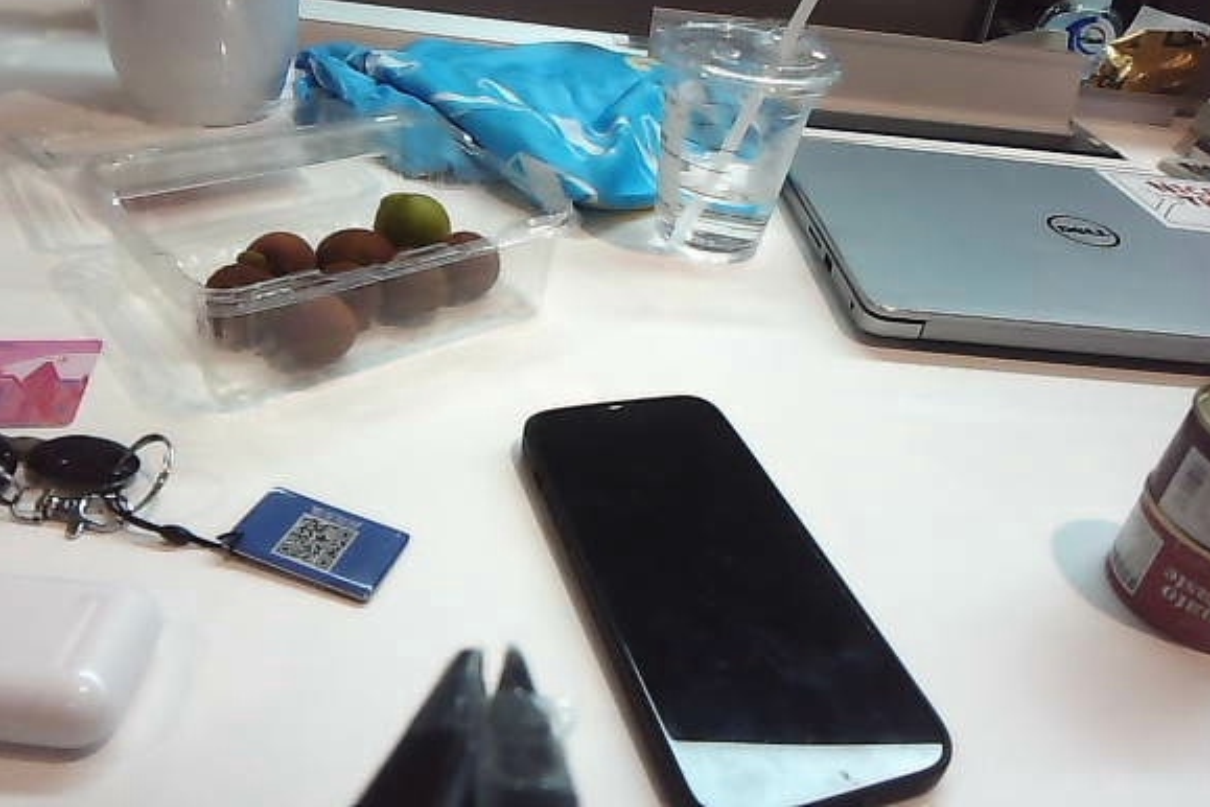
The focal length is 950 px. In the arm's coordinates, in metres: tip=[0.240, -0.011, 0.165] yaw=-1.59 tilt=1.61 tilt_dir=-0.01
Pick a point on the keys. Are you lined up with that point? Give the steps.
Keys: at (84, 465)
Spot straight below the gripper: below the image
Error right in the image ≈ -0.137 m
Error up in the image ≈ 0.176 m
Image right, in the arm's axes = (cos(yaw), sin(yaw)) = (cos(-1.59), sin(-1.59)) = (-0.019, -1.000)
Image up, in the arm's axes = (-sin(yaw), cos(yaw)) = (1.000, -0.019)
Move = error right × image right + error up × image up = -0.137 × (-0.019, -1.000) + 0.176 × (1.000, -0.019) = (0.179, 0.134) m
Goal = tip + move = (0.240, -0.011) + (0.179, 0.134) = (0.419, 0.123) m
Distance to move = √(0.179² + 0.134²) = 0.224 m
Lined up (within 0.02 m)? 0.224 ≥ 0.02, so no
